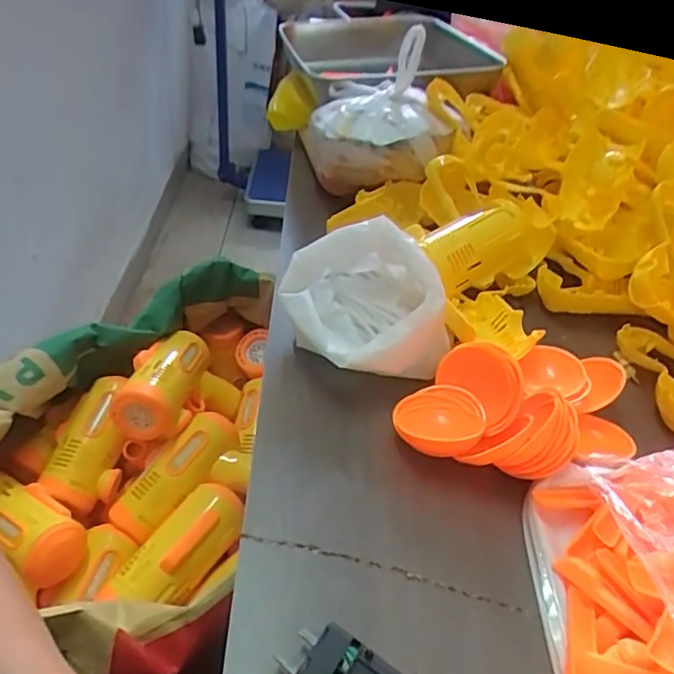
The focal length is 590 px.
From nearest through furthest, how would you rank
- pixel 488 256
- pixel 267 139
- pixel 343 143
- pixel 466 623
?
pixel 466 623
pixel 488 256
pixel 343 143
pixel 267 139

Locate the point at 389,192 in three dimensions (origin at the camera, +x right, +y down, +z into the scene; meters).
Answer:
(0.052, -0.144, 0.584)

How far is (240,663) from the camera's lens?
0.27 meters

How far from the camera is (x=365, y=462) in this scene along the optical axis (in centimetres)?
37.4

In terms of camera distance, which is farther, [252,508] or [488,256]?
[488,256]

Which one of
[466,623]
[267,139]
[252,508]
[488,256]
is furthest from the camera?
[267,139]

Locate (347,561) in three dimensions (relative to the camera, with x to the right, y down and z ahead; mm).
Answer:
(6, 123, 321)

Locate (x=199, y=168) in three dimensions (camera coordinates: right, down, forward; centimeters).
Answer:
(-51.6, -63.1, 219.9)

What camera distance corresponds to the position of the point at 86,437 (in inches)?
22.62

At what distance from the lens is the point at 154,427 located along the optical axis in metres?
0.57

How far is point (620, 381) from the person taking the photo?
409 millimetres

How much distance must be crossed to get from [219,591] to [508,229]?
37.3 cm

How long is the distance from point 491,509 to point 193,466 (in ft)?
1.02

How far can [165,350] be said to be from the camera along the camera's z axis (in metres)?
0.62

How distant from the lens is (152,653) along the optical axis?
1.329ft

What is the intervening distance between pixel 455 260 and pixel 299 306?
0.472 feet

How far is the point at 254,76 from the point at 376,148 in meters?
1.56

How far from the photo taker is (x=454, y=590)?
12.45 inches

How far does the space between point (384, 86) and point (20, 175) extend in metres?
0.48

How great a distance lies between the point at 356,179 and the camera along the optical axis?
0.59 meters

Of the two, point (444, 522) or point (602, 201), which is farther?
point (602, 201)

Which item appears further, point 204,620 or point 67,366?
point 67,366

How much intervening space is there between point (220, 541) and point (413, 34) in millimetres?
504
